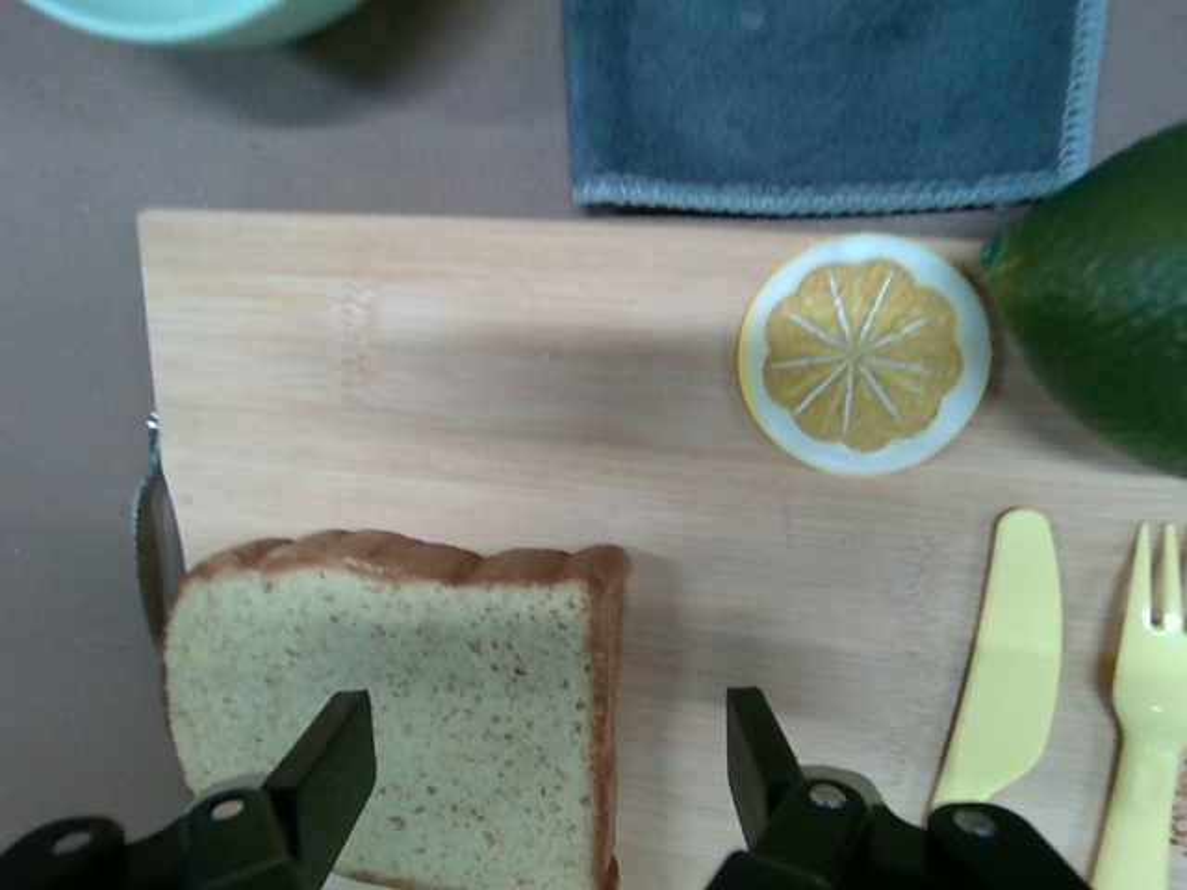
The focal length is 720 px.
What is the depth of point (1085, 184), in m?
0.128
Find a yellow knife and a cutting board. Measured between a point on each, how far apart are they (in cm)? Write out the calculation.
Yellow knife: at (996, 640), depth ≈ 18.5 cm
Cutting board: at (466, 410), depth ≈ 20.2 cm
Difference across the image ≈ 15.3 cm
Depth difference = 20.2 - 18.5 = 1.7 cm
Straight-line distance = √(difference across the image² + depth difference²) = √(15.3² + 1.7²) = 15.4 cm
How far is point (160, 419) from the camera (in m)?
0.223
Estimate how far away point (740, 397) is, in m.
0.186
